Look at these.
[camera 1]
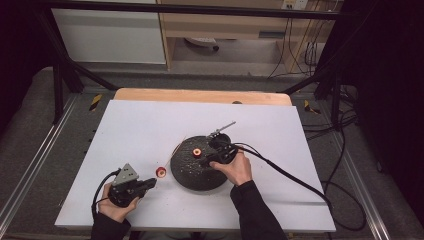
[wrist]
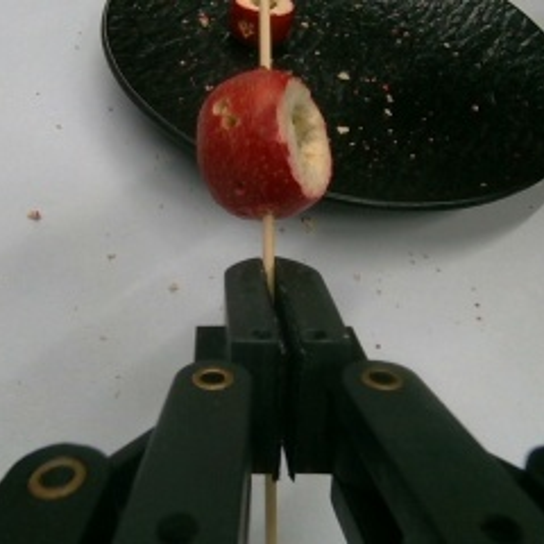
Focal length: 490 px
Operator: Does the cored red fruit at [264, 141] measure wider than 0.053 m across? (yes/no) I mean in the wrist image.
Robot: no
